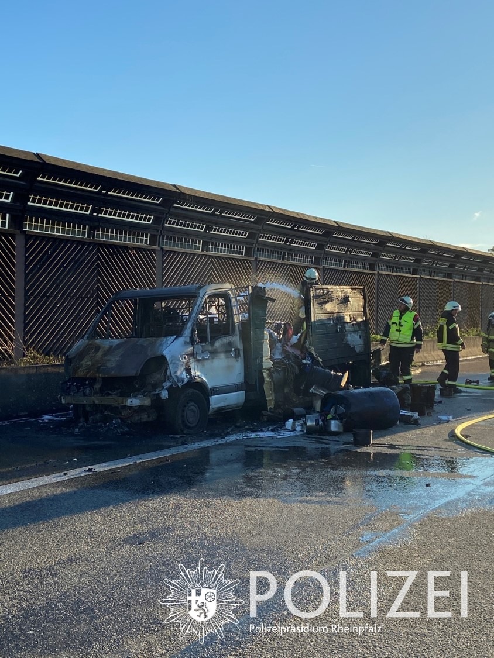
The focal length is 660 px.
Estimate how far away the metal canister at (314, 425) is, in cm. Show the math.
Edge pixels: (313, 413), (313, 434)
True span ≈ 28.9 cm
Apparent span = 434 - 413 = 21 px
Distance from the camera = focal length × true span / apparent span = 660 × 28.9 / 21 = 908.3 cm
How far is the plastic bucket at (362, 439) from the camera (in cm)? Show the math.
Edge pixels: (352, 437), (372, 437)
True span ≈ 25.4 cm
Apparent span = 372 - 352 = 20 px
Distance from the camera = focal length × true span / apparent span = 660 × 25.4 / 20 = 838.2 cm
